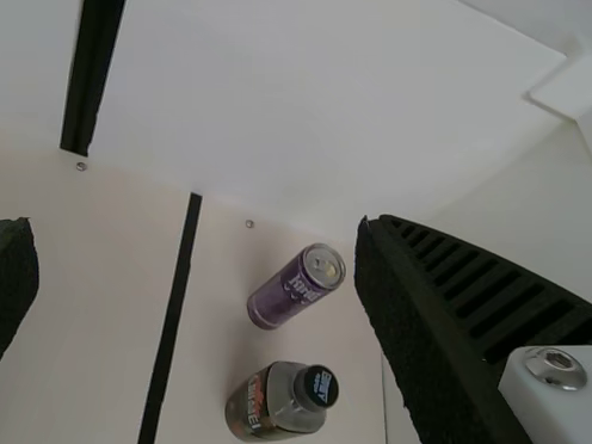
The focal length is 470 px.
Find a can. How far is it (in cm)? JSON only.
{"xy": [285, 291], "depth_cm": 54.6}
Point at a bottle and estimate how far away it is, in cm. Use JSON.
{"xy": [266, 404], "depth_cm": 45.4}
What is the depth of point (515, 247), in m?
0.52
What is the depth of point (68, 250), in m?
0.58
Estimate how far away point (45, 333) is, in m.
0.52
